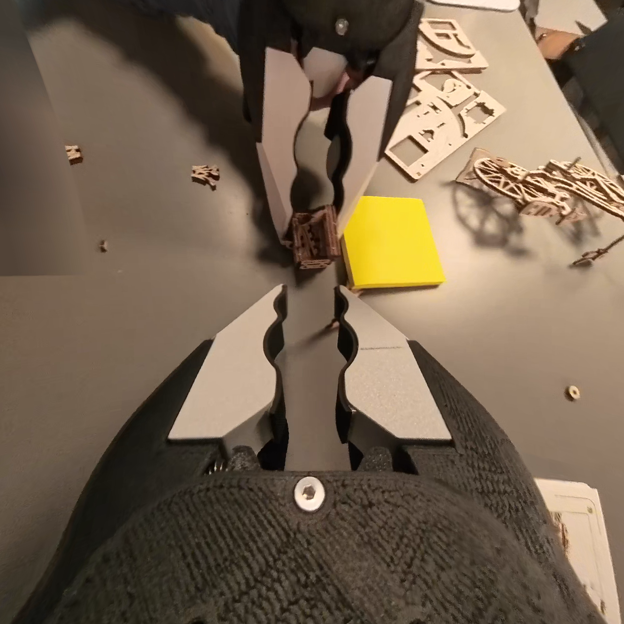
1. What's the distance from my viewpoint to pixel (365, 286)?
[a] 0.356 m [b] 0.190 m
[b] 0.190 m
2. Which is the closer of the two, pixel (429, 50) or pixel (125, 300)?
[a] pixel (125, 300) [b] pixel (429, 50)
[a] pixel (125, 300)
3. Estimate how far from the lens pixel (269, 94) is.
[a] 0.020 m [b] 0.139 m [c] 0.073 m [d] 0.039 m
[b] 0.139 m
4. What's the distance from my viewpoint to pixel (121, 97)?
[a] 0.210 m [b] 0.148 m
[a] 0.210 m
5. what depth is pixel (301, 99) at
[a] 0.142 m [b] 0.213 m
[a] 0.142 m
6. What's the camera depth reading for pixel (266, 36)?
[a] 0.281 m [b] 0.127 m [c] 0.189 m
[b] 0.127 m
